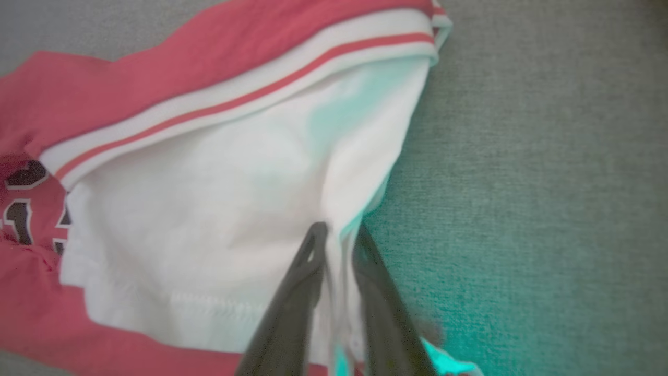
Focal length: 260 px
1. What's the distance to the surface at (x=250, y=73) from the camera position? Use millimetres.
~103 mm
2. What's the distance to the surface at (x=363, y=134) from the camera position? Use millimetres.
~95 mm
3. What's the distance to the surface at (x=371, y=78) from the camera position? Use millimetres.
~91 mm
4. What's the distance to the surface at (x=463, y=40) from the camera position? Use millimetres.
~106 mm
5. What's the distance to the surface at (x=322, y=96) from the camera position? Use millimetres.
~94 mm
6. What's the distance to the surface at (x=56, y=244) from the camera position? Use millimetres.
~122 mm
